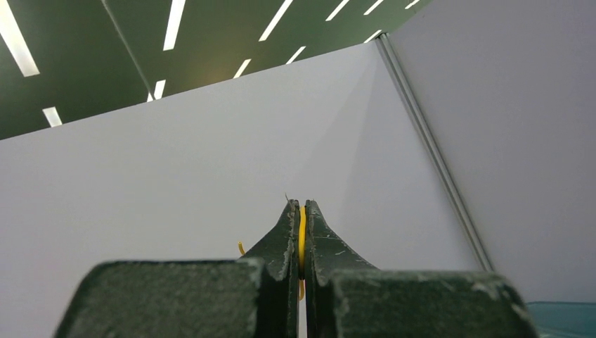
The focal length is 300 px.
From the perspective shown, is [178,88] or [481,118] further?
[178,88]

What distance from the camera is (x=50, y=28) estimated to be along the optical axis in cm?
174.5

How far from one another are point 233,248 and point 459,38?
869mm

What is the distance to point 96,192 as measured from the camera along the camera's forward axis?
0.486 m

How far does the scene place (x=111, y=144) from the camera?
0.509 meters

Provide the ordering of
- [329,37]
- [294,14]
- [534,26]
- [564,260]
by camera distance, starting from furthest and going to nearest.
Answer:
[329,37]
[294,14]
[564,260]
[534,26]

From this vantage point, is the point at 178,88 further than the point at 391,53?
Yes

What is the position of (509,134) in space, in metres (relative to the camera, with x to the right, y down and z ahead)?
(0.522, -0.088, 0.758)

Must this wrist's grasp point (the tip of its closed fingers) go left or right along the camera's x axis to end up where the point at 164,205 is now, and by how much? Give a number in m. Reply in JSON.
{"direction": "left", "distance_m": 0.244}

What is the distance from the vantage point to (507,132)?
30.04 inches

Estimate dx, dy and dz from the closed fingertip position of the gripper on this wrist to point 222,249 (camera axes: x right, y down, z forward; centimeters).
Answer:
(-15.1, 13.1, 41.9)

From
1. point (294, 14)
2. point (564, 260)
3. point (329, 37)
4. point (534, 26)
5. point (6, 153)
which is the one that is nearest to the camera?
point (6, 153)

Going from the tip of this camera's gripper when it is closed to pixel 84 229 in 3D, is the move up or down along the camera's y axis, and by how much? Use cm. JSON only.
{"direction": "down", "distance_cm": 7.4}

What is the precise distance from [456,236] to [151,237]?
837 mm

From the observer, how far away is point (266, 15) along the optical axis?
107.84 inches

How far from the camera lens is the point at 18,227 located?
43.0 centimetres

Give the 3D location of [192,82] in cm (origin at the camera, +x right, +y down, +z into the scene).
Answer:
(-113.5, -89.0, 309.9)

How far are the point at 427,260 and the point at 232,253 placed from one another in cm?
86.7

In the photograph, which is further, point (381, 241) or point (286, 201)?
point (381, 241)

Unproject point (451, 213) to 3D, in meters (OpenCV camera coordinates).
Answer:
(0.457, 0.137, 0.929)

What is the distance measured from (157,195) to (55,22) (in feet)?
6.223

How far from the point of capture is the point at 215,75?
10.600 ft

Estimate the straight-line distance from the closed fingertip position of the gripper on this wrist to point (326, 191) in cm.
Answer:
56.9

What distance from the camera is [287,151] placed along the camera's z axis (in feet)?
2.239

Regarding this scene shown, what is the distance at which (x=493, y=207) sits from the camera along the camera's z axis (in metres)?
0.862

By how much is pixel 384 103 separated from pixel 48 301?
90.4 centimetres

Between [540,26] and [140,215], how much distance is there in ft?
2.872
